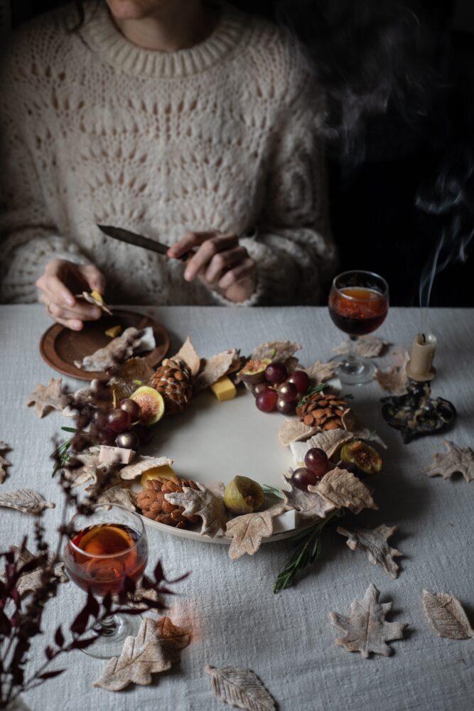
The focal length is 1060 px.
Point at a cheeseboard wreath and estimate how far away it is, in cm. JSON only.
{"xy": [235, 498], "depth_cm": 105.2}
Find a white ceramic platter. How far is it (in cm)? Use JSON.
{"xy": [224, 451], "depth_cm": 116.0}
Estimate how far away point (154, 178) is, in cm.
160.5
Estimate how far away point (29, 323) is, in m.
1.386
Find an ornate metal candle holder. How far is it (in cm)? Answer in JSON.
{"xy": [418, 396], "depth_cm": 124.2}
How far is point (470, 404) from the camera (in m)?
1.272
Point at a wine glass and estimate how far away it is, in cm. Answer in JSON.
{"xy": [106, 565], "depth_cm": 93.1}
